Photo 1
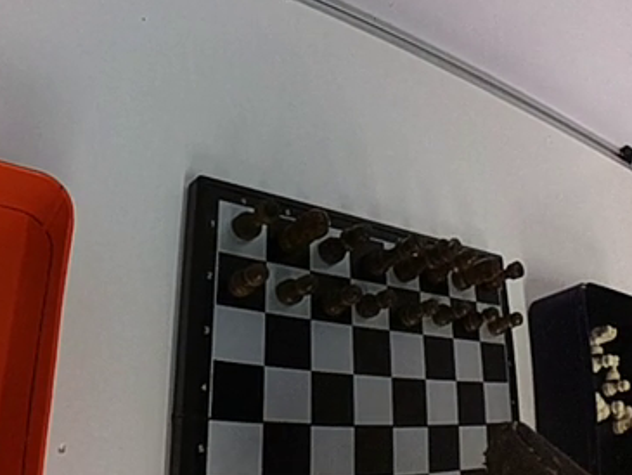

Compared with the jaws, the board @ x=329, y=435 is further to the right in the image.
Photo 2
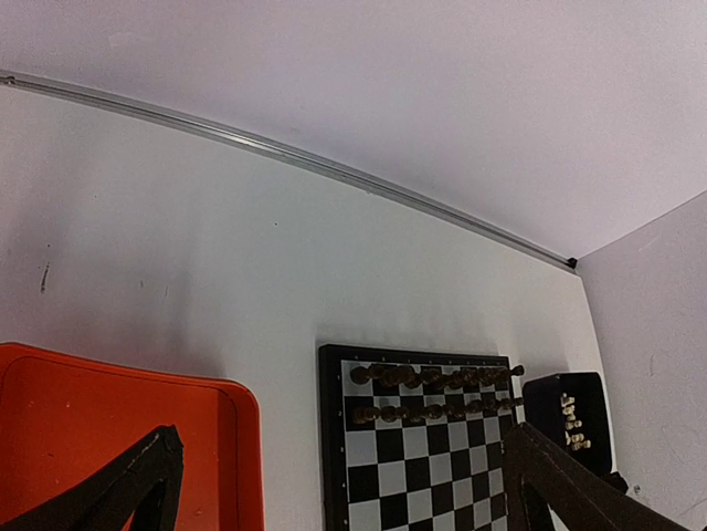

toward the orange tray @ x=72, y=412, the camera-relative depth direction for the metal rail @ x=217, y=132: closer
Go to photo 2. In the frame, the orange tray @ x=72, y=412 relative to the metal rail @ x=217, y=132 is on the left.
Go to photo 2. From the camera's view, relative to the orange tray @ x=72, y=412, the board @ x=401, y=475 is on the right.
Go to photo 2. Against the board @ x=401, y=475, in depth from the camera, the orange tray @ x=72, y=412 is closer.
